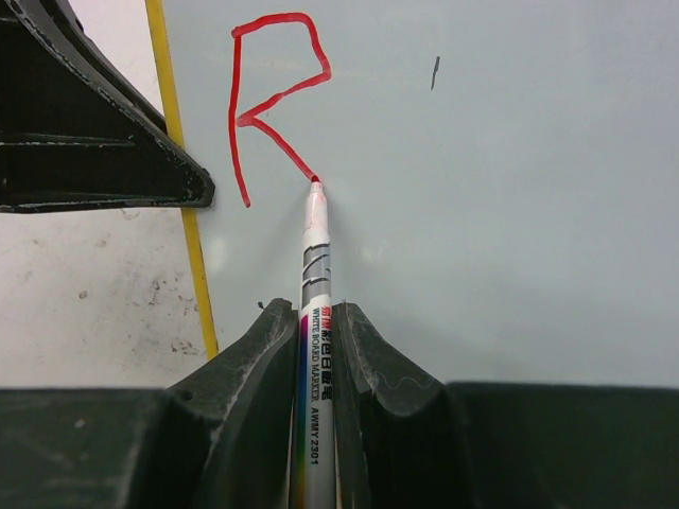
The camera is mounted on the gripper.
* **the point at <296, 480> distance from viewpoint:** 0.102 metres
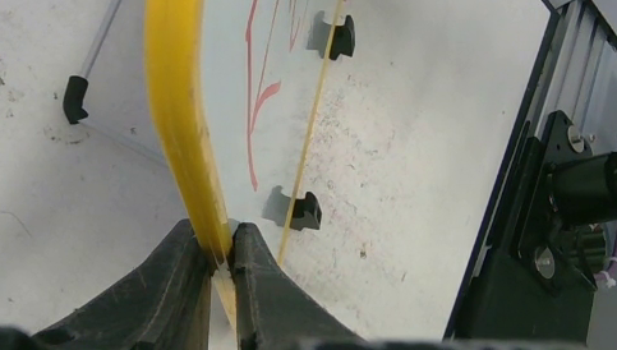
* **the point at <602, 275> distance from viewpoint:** 0.584 metres
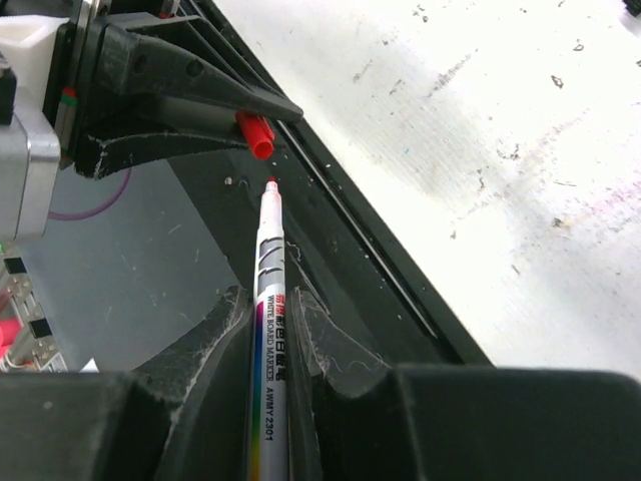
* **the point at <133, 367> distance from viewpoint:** 0.550 metres
